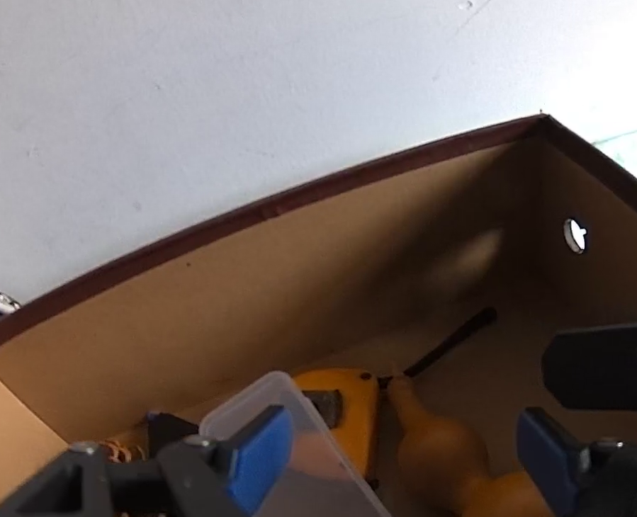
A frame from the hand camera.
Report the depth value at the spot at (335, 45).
Roughly 254 mm.
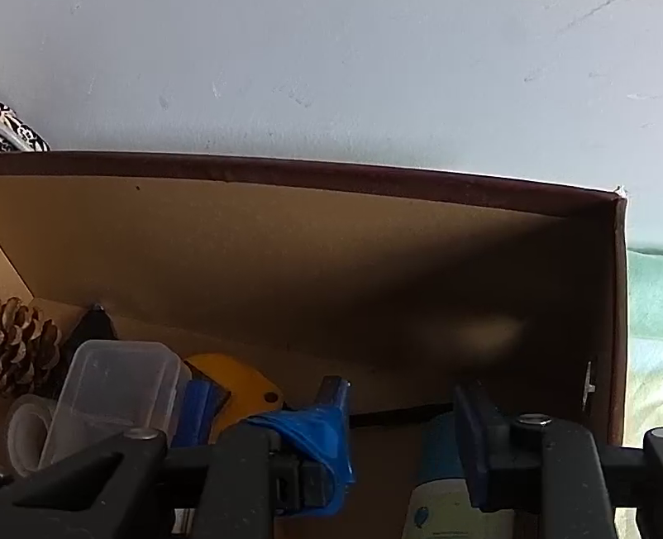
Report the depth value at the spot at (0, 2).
Roughly 288 mm.
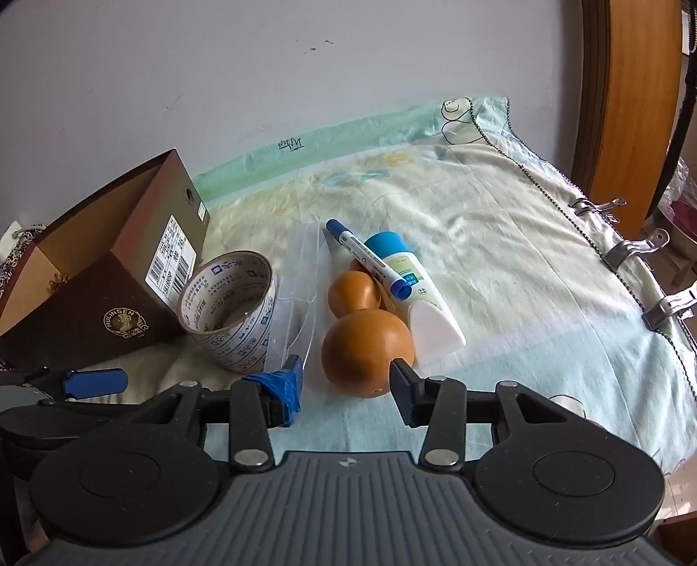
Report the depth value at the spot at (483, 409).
Roughly 83 mm.
